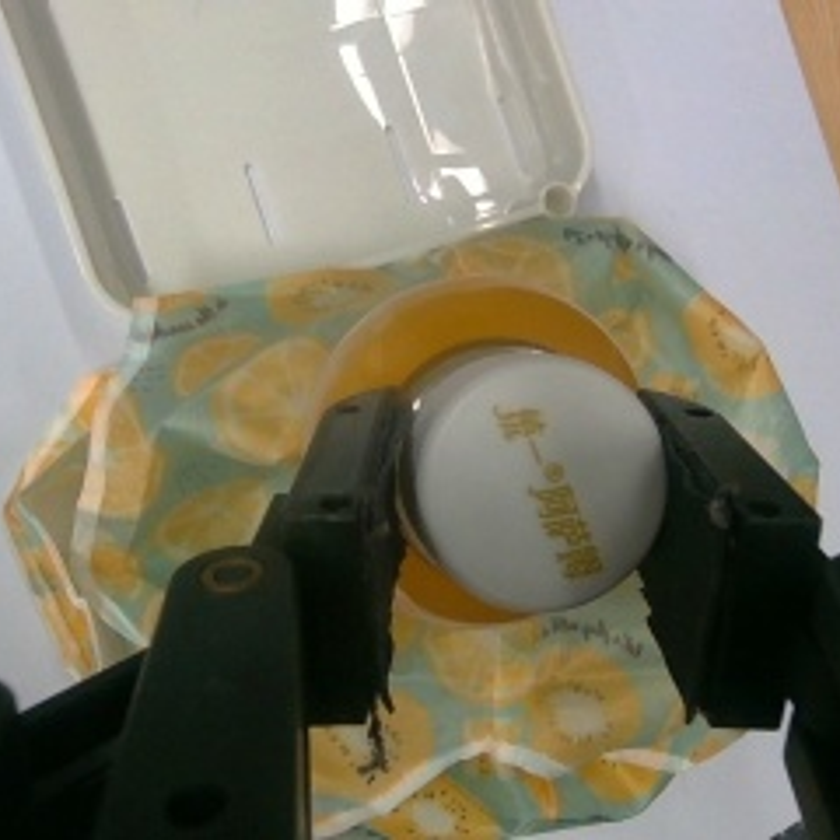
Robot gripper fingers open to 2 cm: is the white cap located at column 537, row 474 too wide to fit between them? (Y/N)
Y
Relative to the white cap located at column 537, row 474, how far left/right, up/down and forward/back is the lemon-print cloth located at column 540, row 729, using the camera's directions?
right: 2.4 cm, then down: 10.3 cm, then forward: 17.6 cm
